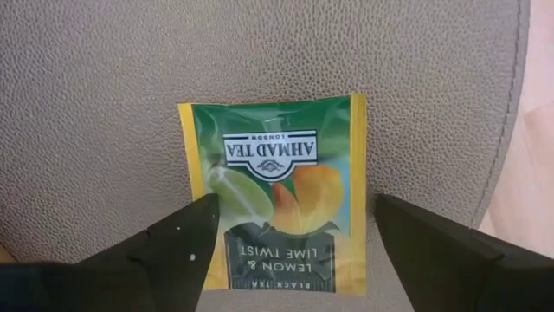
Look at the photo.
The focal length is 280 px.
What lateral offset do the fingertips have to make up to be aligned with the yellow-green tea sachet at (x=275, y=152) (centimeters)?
Left by 1.0 cm
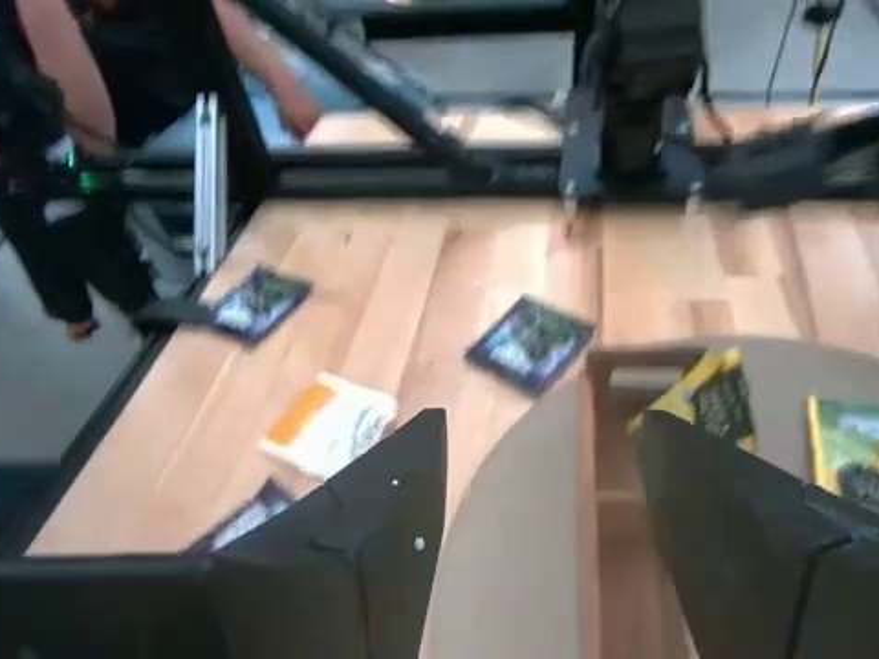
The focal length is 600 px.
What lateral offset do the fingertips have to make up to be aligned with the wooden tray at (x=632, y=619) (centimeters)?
Right by 5.7 cm
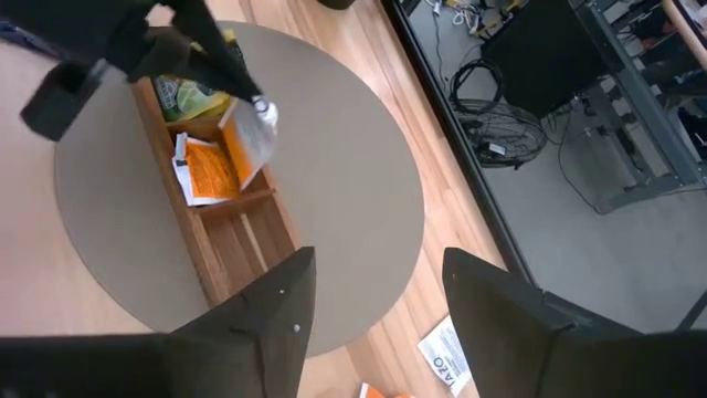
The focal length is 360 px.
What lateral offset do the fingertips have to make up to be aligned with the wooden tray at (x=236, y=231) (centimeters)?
Left by 11.4 cm
